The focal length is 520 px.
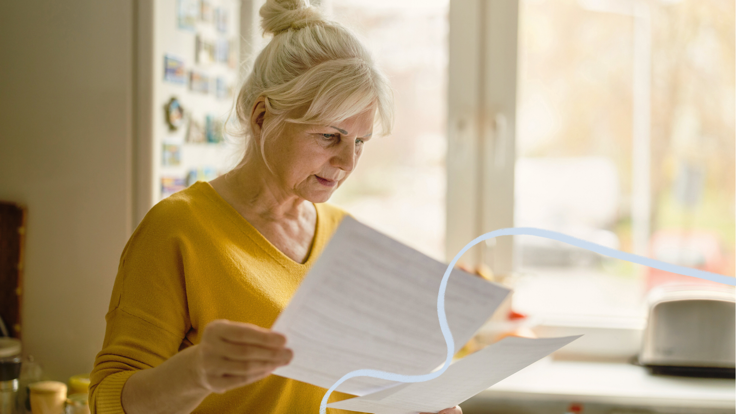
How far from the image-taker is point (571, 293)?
5.14ft

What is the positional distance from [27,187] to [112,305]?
1.97 ft

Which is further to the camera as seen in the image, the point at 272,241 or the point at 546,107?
the point at 546,107

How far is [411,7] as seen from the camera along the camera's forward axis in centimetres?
149

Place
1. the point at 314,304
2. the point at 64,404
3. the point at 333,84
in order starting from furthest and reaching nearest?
the point at 64,404 → the point at 333,84 → the point at 314,304

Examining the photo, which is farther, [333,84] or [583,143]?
[583,143]

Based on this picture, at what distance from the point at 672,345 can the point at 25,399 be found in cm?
150

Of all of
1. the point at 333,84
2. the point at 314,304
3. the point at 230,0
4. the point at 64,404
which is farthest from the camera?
the point at 230,0

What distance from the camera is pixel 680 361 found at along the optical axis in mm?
1318

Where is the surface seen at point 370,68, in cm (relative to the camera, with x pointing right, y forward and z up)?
(0, 81, 21)

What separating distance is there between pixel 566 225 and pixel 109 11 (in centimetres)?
131

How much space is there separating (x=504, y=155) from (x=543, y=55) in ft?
1.02

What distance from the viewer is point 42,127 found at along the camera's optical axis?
1.11 m

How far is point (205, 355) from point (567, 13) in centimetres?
142

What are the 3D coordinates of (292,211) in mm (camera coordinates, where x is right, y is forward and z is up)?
(-132, 912, -8)

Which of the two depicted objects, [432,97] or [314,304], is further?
[432,97]

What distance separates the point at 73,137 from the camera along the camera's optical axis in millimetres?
1118

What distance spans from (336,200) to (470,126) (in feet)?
1.49

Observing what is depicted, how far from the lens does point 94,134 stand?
1.13 meters

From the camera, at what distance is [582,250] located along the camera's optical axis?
1552 mm

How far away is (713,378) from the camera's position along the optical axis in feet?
4.34

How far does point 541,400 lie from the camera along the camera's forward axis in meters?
1.25

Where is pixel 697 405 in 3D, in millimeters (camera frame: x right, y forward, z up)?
(767, 1214, -463)
